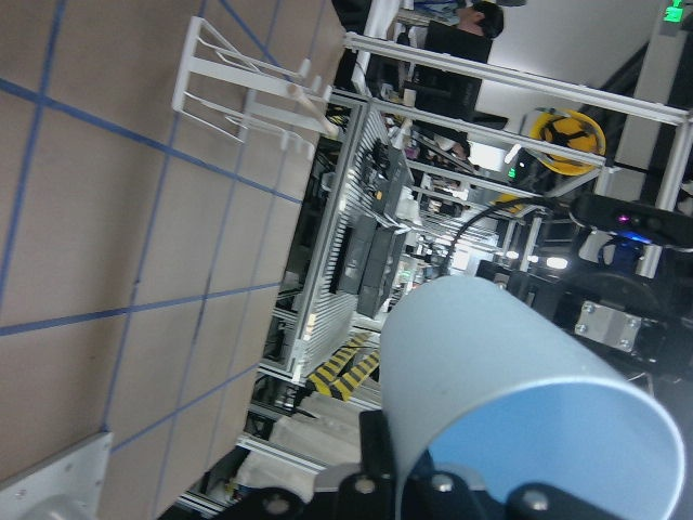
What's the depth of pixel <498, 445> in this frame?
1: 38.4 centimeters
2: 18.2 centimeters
2
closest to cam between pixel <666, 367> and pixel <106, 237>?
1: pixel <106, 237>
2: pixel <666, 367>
2
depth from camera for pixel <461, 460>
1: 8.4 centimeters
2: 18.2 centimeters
2
